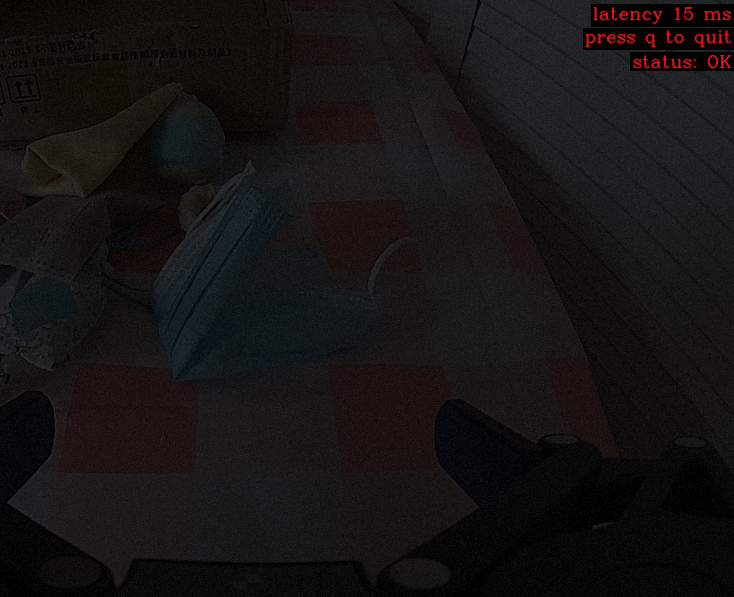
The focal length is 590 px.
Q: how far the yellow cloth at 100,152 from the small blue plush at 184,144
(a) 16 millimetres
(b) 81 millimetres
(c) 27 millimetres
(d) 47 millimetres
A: (d) 47 millimetres
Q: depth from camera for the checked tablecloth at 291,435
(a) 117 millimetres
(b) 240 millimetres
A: (b) 240 millimetres
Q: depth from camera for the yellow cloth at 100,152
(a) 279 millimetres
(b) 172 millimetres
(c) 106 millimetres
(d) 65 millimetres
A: (a) 279 millimetres
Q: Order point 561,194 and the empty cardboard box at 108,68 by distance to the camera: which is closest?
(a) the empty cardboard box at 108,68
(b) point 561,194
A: (a) the empty cardboard box at 108,68
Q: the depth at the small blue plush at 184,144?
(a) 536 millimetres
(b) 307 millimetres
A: (b) 307 millimetres
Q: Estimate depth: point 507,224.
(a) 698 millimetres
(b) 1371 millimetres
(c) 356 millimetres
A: (c) 356 millimetres
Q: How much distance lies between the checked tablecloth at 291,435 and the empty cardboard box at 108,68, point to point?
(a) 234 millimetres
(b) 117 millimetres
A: (a) 234 millimetres
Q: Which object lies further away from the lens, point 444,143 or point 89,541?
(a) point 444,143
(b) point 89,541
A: (a) point 444,143
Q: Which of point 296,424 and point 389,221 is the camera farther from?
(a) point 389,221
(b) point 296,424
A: (a) point 389,221
